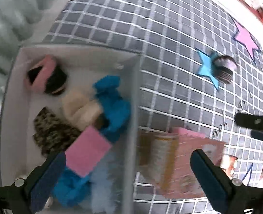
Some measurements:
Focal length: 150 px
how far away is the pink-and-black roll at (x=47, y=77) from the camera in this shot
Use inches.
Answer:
That's 9 in.
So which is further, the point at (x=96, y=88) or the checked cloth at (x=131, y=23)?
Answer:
Probably the checked cloth at (x=131, y=23).
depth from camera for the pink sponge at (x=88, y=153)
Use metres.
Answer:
Close to 0.20 m.
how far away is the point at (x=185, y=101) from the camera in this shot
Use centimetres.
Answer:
The camera is 33 cm from the point at (x=185, y=101).
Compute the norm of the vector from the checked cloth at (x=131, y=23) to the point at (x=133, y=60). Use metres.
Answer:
0.16 m
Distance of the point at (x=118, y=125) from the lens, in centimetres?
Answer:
About 21 cm from the camera.
